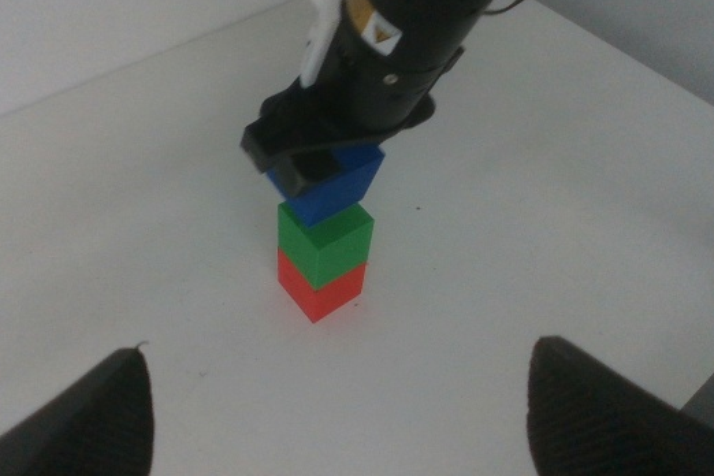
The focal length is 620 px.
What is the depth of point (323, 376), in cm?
47.7
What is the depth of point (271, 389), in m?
0.469
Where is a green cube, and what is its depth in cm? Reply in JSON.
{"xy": [326, 248], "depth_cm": 42.9}
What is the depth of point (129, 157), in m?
0.625
